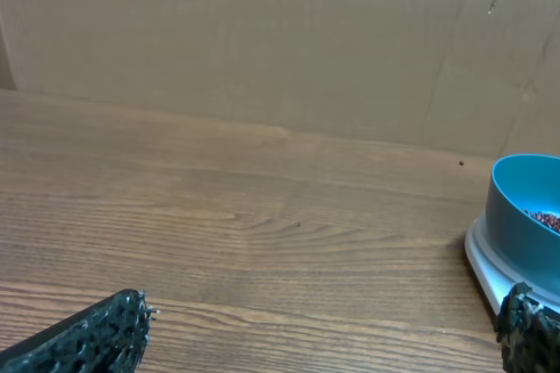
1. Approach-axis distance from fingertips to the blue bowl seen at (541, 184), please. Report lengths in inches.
11.1 inches.
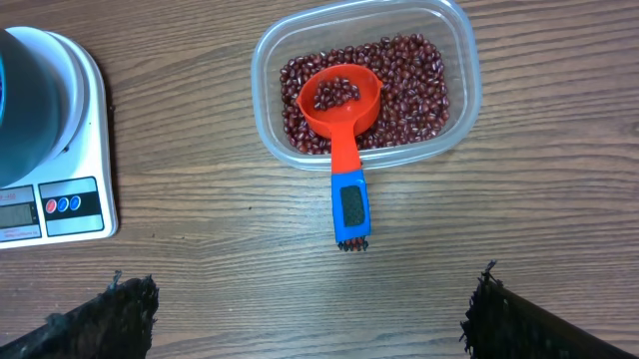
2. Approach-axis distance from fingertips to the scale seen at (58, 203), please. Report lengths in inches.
8.3 inches.
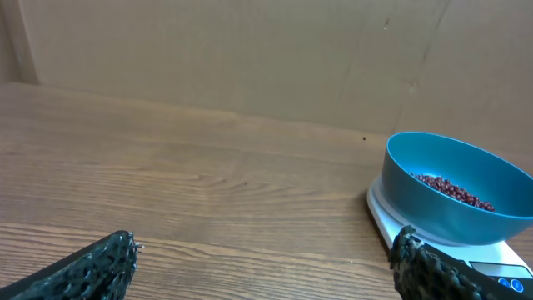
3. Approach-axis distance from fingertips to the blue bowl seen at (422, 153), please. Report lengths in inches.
11.1 inches.
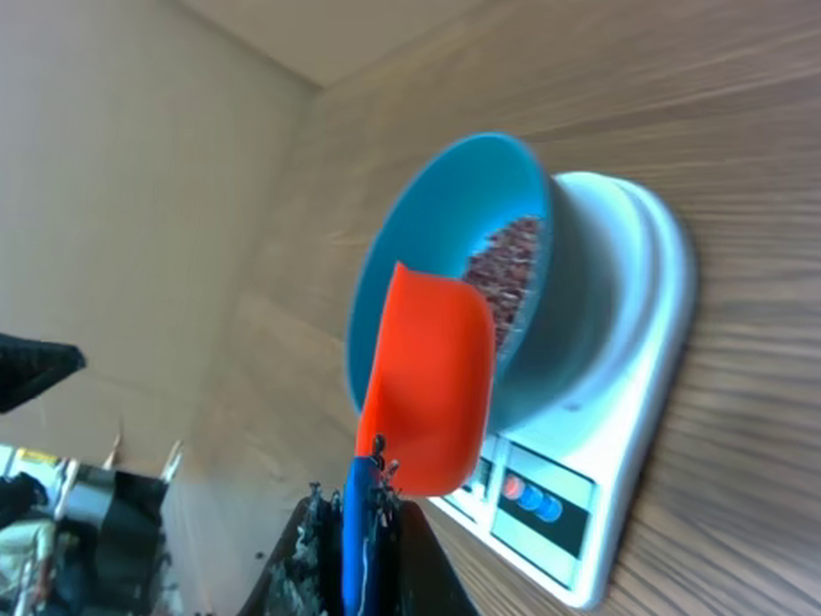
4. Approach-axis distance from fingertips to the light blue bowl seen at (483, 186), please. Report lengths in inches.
10.8 inches.
